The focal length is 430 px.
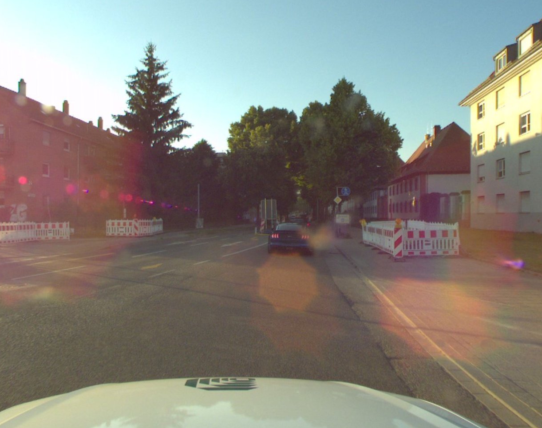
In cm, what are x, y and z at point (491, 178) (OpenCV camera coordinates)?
(1762, -293, 3820)

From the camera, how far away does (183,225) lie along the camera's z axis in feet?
132

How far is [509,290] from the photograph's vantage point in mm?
9555

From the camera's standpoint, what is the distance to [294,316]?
6.90 meters

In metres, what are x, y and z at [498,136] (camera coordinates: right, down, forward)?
(17.54, -6.02, 36.81)

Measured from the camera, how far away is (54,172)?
3679 cm

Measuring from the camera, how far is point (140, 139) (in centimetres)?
4252

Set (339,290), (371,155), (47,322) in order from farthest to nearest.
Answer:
(371,155), (339,290), (47,322)

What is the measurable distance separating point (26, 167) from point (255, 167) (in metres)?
26.1

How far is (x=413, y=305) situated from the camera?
806 cm

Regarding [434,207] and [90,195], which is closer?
[90,195]

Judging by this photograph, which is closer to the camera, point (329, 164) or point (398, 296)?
point (398, 296)

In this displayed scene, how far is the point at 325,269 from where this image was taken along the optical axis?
12951mm

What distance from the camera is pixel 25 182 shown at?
108 feet

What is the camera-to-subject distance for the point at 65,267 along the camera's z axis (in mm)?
11951

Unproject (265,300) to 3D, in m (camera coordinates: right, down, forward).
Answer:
(-0.17, 1.58, 8.04)

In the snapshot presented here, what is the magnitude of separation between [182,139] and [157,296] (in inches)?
1506

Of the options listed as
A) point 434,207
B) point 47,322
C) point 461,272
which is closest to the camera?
point 47,322

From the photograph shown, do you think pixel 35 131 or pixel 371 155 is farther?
pixel 35 131

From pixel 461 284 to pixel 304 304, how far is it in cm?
448

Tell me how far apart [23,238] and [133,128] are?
73.8ft

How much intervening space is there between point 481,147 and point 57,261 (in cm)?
3748

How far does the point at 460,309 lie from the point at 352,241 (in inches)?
745
